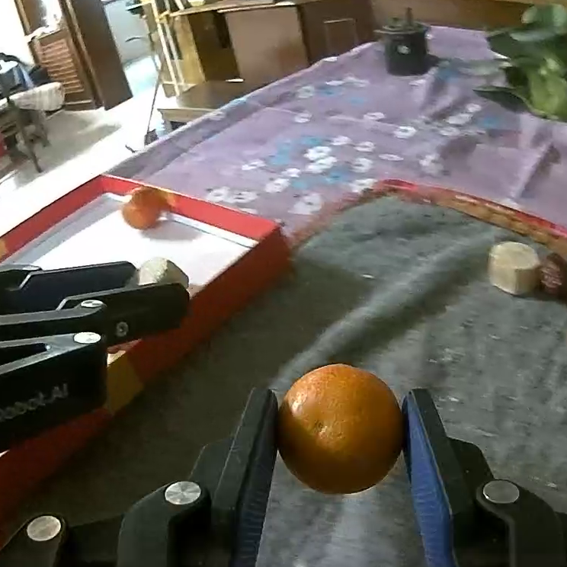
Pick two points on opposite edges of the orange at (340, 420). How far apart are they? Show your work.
True span ≈ 3.3 cm
Edge pixels: (340, 364), (340, 493)
Span in pixels = 493 − 364 = 129 px
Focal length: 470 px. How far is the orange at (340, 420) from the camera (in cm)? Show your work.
Depth = focal length × true span ÷ span in pixels = 470 × 3.3 ÷ 129 = 12.0 cm
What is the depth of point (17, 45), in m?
3.508
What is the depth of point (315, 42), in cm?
151.2
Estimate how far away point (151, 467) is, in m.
0.206
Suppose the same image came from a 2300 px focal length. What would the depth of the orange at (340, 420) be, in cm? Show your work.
Depth = focal length × true span ÷ span in pixels = 2300 × 3.3 ÷ 129 = 58.8 cm
